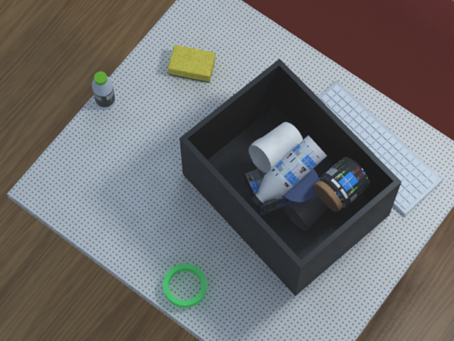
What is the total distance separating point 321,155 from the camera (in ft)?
8.962

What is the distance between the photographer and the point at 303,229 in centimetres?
287.9

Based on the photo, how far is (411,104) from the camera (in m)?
3.448

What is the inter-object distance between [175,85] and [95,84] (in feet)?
0.722

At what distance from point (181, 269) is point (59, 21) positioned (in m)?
1.310

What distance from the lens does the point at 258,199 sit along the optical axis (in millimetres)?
2749

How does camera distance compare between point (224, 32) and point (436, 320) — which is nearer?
point (224, 32)

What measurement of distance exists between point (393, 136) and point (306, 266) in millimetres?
480

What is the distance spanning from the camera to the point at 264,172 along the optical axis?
2.798 m

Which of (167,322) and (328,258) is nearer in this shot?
(328,258)

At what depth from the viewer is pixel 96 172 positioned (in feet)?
9.681

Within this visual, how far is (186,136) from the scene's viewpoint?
9.011ft

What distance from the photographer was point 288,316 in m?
2.822

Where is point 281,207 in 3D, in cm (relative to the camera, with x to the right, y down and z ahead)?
(12.6, 8.4, 284.1)

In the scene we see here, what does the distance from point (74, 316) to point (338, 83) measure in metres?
1.072

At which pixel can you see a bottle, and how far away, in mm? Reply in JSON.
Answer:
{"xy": [103, 91], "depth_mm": 2921}

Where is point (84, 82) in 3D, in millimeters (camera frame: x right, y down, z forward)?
(-437, -269, 3796)
